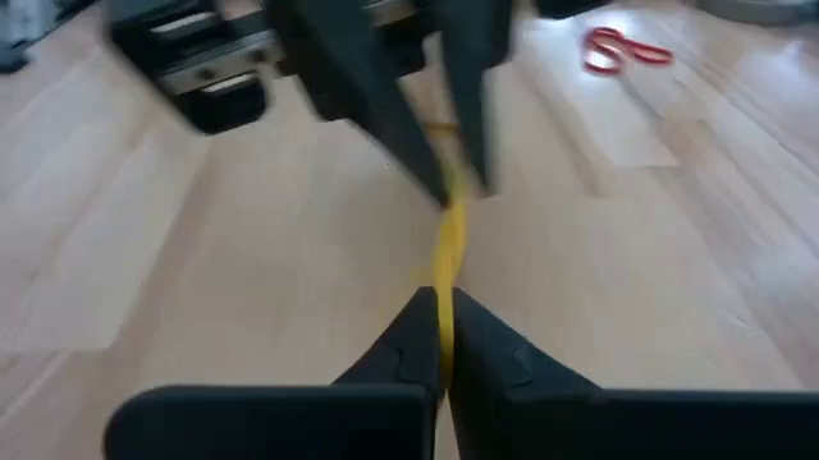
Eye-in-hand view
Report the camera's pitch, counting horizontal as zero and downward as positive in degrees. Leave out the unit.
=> 45
